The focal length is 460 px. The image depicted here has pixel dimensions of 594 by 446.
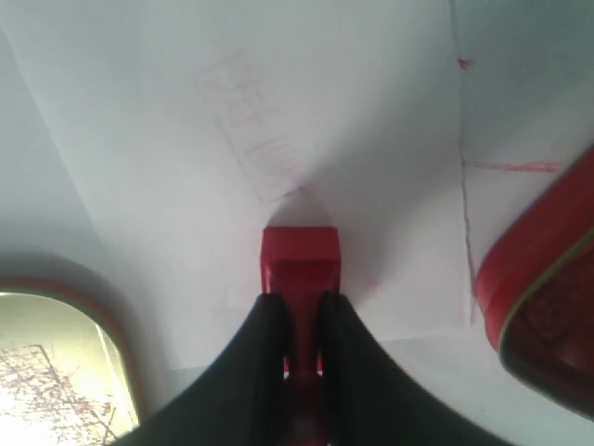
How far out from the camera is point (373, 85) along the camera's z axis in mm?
109

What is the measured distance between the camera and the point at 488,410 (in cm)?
16.7

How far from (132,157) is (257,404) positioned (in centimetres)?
7.4

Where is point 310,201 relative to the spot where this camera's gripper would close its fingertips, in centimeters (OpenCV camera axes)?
(0.2, -3.2, 0.4)

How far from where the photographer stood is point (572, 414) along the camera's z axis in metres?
0.17

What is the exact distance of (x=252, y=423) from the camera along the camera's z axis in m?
0.06

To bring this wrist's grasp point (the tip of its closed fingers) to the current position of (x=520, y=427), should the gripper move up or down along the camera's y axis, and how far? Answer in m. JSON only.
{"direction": "down", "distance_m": 0.052}

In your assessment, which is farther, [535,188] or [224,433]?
[535,188]

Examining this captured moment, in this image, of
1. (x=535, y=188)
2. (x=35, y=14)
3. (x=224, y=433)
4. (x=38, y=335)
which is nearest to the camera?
(x=224, y=433)

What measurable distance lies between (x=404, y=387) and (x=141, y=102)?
85 mm

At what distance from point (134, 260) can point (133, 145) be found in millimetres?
36

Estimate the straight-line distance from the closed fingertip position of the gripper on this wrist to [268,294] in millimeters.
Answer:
15

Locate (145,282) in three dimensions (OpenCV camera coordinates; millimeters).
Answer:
(-45, 24, 137)

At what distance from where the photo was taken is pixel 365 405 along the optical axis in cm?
6.9

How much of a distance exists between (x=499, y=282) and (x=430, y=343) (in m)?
0.04

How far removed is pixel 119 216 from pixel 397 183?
0.250 feet

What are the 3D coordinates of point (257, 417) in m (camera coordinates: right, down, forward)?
(-0.005, 0.031, 0.066)

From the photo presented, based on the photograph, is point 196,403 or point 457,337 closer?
point 196,403

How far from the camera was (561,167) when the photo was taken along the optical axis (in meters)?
0.12

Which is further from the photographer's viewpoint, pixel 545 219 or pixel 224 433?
pixel 545 219

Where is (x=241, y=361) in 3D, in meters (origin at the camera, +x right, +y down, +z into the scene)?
(-0.010, 0.028, 0.082)

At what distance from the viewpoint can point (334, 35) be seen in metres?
0.10

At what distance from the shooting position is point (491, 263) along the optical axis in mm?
132

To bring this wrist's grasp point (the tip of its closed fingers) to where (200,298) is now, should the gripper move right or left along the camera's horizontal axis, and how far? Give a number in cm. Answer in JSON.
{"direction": "left", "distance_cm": 3.1}

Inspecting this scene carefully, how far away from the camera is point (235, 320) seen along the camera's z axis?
14.5 centimetres

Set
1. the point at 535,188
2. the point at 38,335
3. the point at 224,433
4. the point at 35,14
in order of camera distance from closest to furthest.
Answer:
the point at 224,433 → the point at 35,14 → the point at 535,188 → the point at 38,335

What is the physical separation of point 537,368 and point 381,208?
0.06 metres
